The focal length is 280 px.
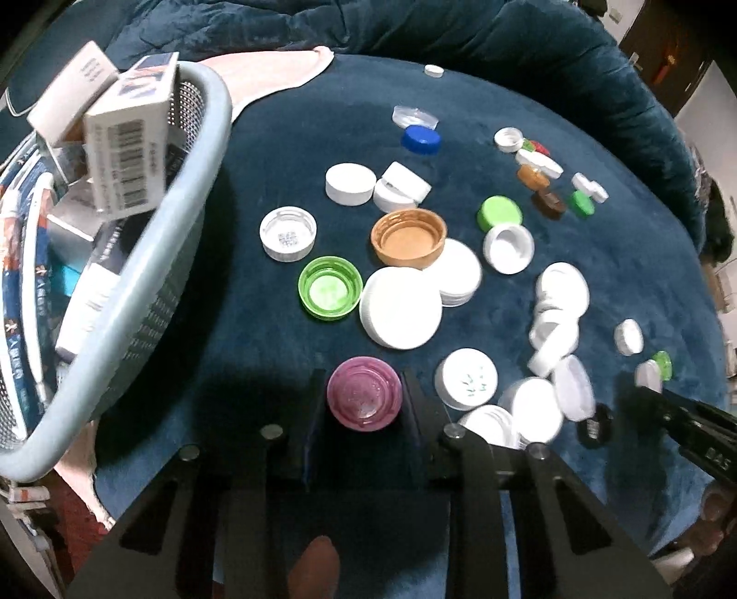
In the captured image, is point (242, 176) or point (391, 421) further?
point (242, 176)

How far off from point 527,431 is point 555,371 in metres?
0.039

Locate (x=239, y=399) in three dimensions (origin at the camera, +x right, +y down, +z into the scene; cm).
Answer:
(-5.7, 4.0, 11.0)

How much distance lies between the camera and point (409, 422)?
0.089 m

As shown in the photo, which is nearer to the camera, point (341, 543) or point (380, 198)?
point (341, 543)

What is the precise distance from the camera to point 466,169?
0.194 m

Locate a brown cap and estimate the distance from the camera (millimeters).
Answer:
[408,237], 148 millimeters

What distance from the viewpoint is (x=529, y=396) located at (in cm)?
12.1

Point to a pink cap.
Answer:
(364, 399)

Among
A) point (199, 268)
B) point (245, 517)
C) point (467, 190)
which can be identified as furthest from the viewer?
point (467, 190)

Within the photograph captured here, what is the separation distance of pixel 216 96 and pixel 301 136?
11.1cm

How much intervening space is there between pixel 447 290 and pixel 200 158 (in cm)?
12.1

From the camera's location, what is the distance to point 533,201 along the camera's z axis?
192 mm

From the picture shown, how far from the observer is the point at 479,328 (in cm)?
14.4

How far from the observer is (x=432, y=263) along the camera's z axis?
14.0 centimetres

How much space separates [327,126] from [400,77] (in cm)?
19.7

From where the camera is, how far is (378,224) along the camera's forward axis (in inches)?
5.79

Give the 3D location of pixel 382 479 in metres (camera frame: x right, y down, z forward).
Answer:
(0.006, 0.075, 0.107)

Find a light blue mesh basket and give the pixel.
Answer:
(138, 295)

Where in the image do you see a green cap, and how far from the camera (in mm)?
(330, 287), 133 mm

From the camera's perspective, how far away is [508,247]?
0.159 metres
